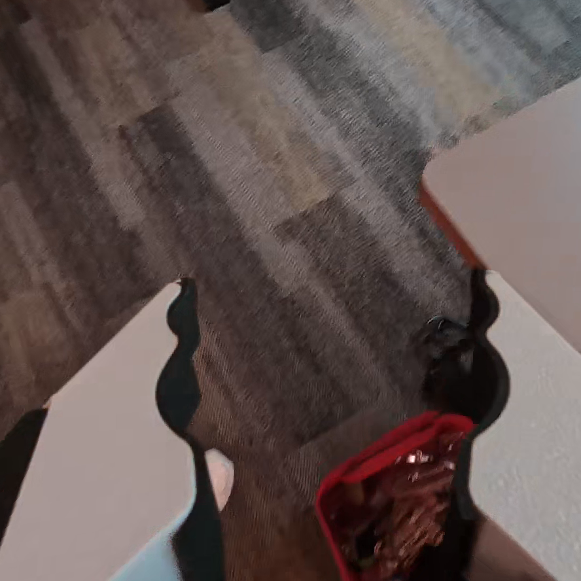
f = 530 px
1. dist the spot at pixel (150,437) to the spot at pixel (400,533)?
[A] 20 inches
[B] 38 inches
[B]
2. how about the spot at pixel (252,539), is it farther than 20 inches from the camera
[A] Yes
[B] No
[A]
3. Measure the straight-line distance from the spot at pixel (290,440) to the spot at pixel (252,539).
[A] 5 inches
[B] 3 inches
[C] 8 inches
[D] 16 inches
[C]
